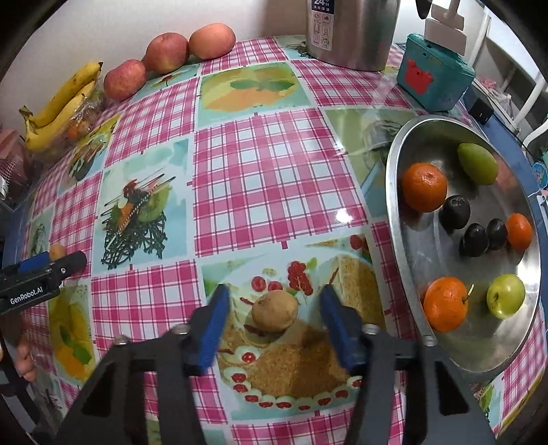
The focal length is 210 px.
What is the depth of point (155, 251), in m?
0.143
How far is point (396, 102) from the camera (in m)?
0.176
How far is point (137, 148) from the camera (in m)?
0.179
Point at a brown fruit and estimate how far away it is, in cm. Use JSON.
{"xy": [274, 310], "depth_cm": 10.7}
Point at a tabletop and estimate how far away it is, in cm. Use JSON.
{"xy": [274, 178], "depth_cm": 15.2}
